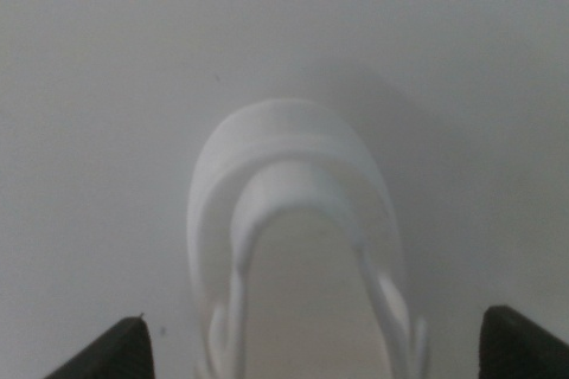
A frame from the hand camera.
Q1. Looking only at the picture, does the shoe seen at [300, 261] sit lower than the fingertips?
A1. no

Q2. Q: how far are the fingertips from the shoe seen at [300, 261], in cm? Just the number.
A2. 2.6

